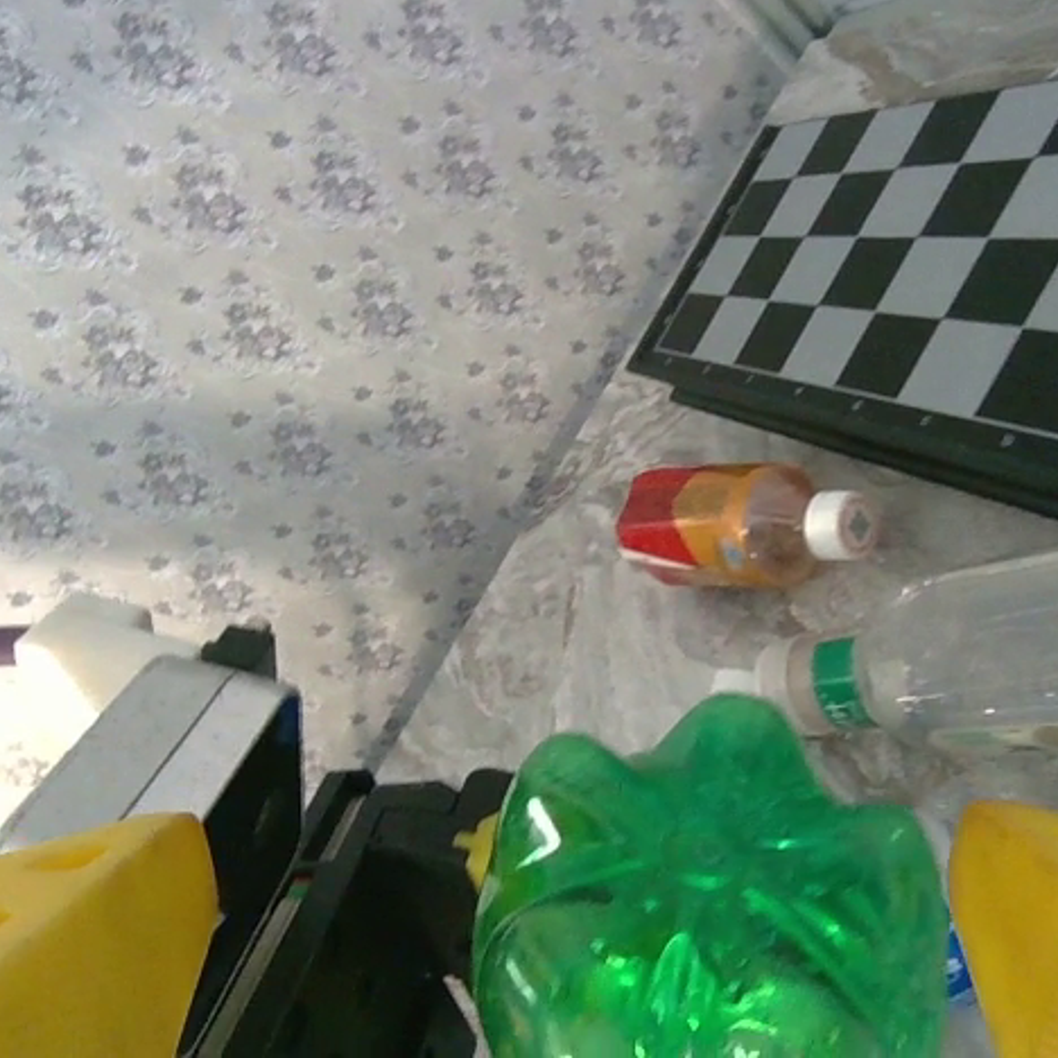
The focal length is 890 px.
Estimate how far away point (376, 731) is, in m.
0.721
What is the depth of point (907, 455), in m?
0.388
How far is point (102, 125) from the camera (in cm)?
52.4
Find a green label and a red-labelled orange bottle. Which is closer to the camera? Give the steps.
Green label: pixel (839, 683), depth ≈ 32.9 cm
Red-labelled orange bottle: pixel (729, 523), depth ≈ 40.2 cm
Depths: 32.9 < 40.2
Closer: green label
